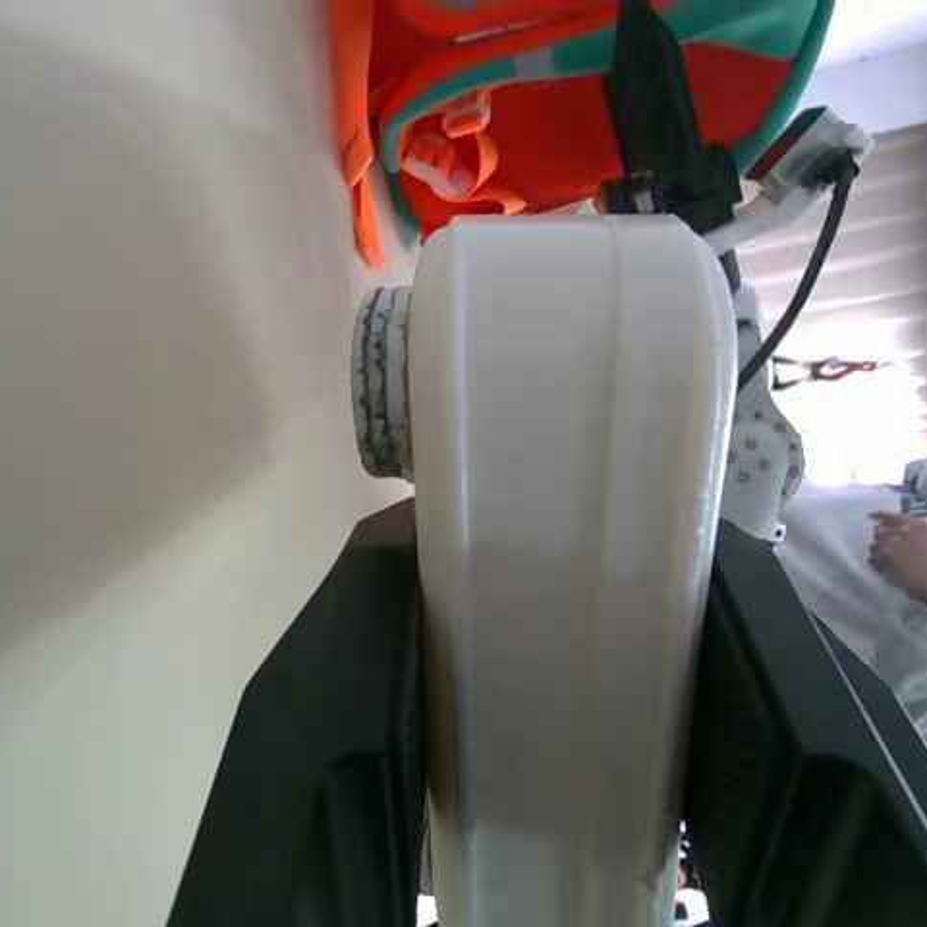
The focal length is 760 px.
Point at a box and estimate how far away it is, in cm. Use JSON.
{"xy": [562, 483], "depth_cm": 6.2}
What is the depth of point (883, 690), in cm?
6.1
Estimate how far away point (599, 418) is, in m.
0.06
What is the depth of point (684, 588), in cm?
6.4
